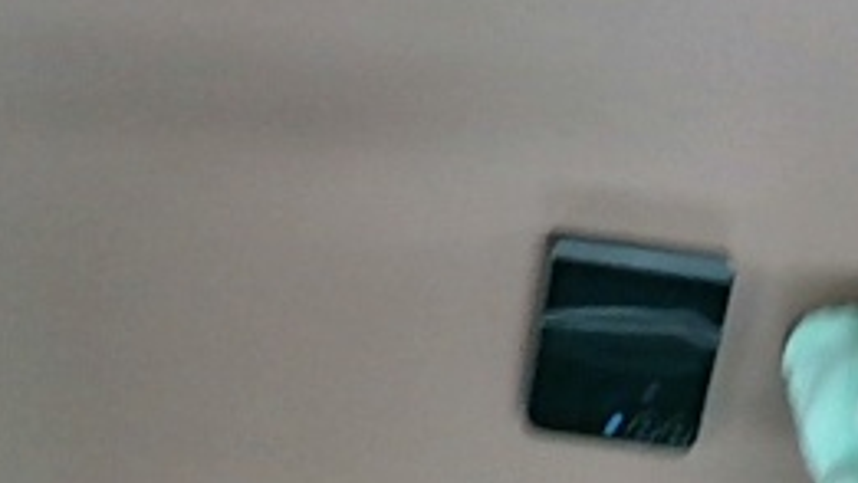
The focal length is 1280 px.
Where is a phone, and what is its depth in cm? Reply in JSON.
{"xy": [626, 340], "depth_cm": 49.5}
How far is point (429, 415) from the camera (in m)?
0.516
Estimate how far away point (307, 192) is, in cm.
49.1
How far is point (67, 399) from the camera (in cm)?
51.6
